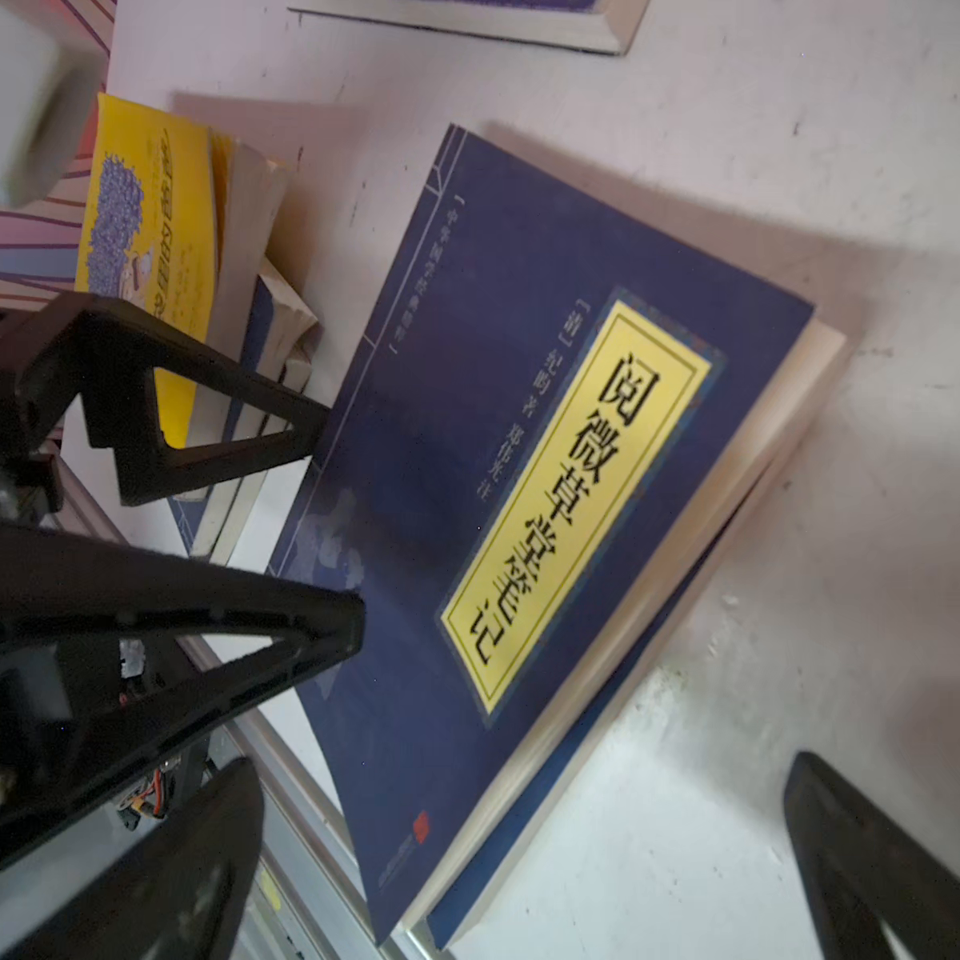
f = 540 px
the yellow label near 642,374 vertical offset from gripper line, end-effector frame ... 2.2 in up
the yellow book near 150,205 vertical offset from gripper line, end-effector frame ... 3.2 in up
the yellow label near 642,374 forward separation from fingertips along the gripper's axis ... 2.0 in
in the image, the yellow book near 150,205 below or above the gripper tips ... above
